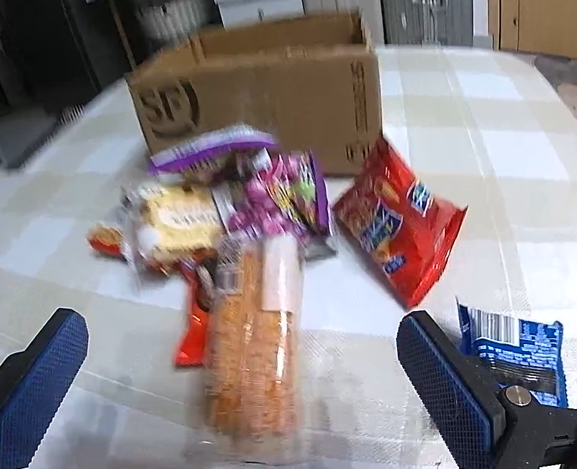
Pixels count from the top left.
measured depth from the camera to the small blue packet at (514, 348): 16.7 cm
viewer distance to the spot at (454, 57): 49.0 cm
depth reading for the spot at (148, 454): 17.7 cm
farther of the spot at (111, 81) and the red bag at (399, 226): the spot at (111, 81)
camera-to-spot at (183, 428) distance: 18.8 cm
